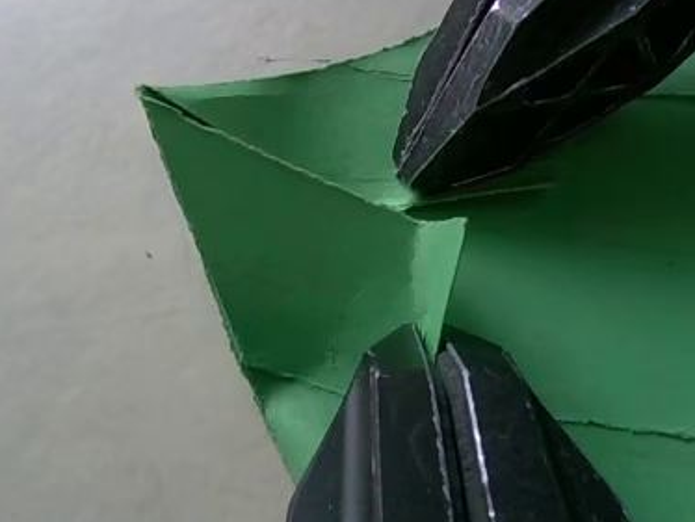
i need the depth for the spot at pixel [296, 292]
No need to be exact. Tell me briefly.

Roughly 4 inches from the viewpoint.

Quick one: depth of the spot at pixel [266, 270]? No need to be exact. Tell me briefly.

About 4 inches.

Please tell me the depth of the spot at pixel [39, 43] as seen from the camera. No need to be exact. Answer in a sentence.

That's 6 inches.

How far does the spot at pixel [162, 337] lie from the point of view of this shot? No need to be exact. Tell me briefly.

Approximately 4 inches.

Let me know the depth of the spot at pixel [506, 106]. No need to be exact. Answer in a sentence.

The depth is 4 inches.

ok so the spot at pixel [666, 266] and the spot at pixel [326, 43], which one is further away from the camera in this shot
Answer in a sentence.

The spot at pixel [326, 43] is the farther one.

How much distance lies between the spot at pixel [666, 266] and the spot at pixel [326, 43], point to point? No need to be exact. Tell me briefly.

approx 3 inches

